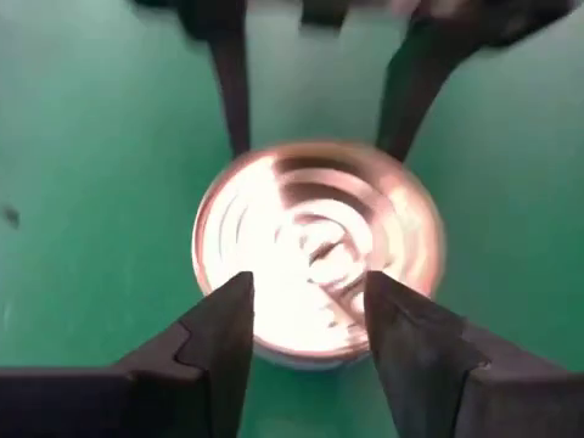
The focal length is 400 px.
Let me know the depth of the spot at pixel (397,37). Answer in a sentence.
The distance from the camera to the spot at pixel (397,37) is 0.283 meters.
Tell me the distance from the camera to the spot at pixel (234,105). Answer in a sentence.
Measured from the camera, the spot at pixel (234,105) is 0.163 meters away.
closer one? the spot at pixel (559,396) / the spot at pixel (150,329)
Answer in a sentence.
In the comparison between the spot at pixel (559,396) and the spot at pixel (150,329), the closer to the camera is the spot at pixel (559,396).
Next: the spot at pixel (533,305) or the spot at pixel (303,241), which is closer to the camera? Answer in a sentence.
Checking the spot at pixel (533,305) against the spot at pixel (303,241), the one with less depth is the spot at pixel (303,241).
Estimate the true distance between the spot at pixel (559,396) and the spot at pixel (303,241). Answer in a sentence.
From the spot at pixel (559,396) to the spot at pixel (303,241) it is 0.100 meters.
